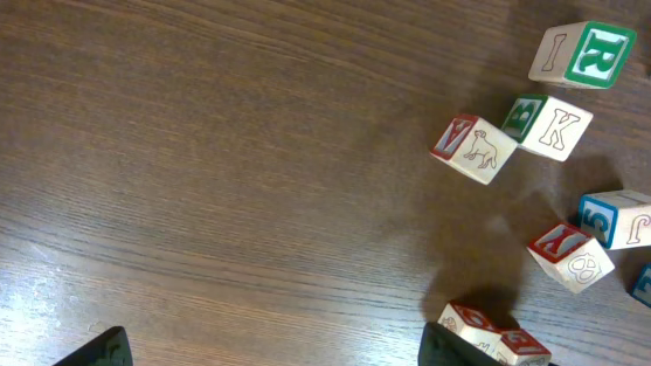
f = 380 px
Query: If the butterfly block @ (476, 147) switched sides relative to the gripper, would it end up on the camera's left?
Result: Yes.
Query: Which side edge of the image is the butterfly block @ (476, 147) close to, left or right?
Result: Right.
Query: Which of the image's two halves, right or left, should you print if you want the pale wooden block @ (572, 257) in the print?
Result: Right.
